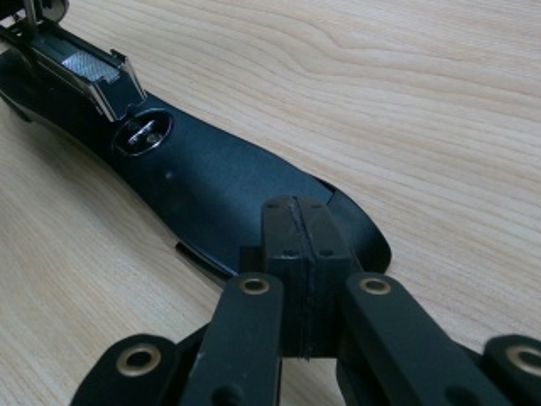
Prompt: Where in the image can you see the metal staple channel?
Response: (83, 71)

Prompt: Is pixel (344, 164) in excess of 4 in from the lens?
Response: yes

